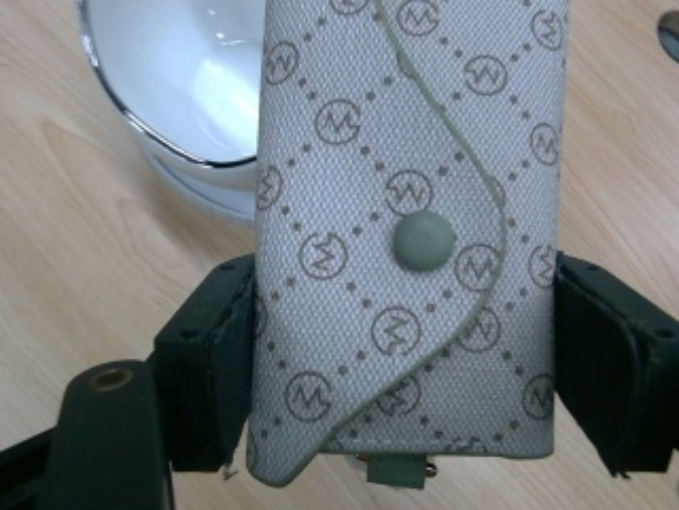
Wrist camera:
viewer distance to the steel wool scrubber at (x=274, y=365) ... not found
pixel of the grey monogram pouch ... (x=408, y=228)
depth at point (x=529, y=60) ... 3.2 in
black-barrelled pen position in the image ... not in this picture
